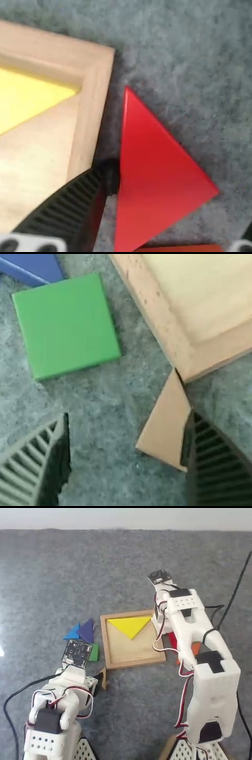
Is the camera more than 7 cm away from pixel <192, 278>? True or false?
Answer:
True.
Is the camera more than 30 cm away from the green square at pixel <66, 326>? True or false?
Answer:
False.
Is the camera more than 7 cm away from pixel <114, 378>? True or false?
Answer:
True.
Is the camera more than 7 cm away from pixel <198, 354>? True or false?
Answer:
True.
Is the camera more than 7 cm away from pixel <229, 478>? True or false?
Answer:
True.
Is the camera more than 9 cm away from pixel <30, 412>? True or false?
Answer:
True.
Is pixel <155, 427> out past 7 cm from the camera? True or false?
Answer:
True.
